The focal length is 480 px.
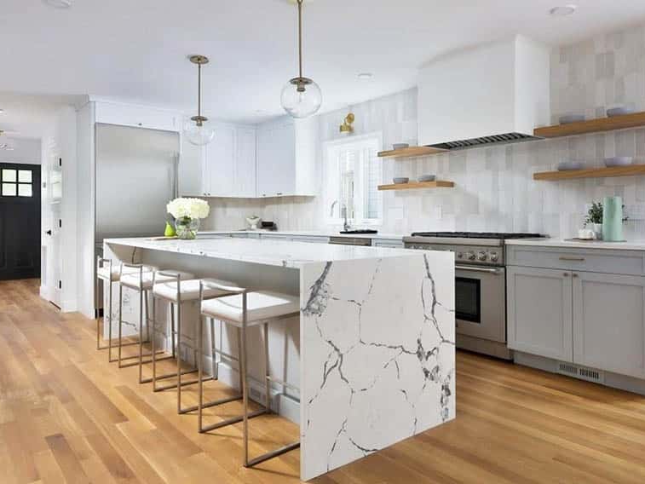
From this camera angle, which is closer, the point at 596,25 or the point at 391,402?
the point at 391,402

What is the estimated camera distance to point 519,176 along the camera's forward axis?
407 cm

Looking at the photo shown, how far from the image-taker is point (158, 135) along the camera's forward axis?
5.80m

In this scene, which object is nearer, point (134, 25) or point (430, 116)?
point (134, 25)

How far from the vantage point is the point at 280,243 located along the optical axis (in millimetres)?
3189

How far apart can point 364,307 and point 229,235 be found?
4.37 meters

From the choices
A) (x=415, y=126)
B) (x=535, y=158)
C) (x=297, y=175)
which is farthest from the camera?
(x=297, y=175)

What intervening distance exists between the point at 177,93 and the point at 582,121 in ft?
12.8

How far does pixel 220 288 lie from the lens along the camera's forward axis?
7.83ft

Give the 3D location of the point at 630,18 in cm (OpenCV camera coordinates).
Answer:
(210, -152, 326)

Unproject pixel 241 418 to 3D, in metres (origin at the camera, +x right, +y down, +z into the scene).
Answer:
(-0.44, 0.96, 2.59)

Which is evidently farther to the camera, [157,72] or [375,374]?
[157,72]

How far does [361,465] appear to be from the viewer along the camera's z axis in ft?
6.92

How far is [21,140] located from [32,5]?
6.18 meters

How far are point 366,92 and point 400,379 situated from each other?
3.60 metres

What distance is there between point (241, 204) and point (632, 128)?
199 inches

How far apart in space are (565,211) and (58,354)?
166 inches

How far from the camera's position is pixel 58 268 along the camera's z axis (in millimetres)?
6178

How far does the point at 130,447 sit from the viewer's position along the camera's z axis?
2257 mm

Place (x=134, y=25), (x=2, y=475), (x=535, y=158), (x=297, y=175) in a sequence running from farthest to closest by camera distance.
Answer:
(x=297, y=175)
(x=535, y=158)
(x=134, y=25)
(x=2, y=475)

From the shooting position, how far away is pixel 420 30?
3486mm

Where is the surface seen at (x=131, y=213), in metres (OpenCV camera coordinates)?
(-2.22, -0.33, 5.55)

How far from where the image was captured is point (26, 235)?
28.1 ft
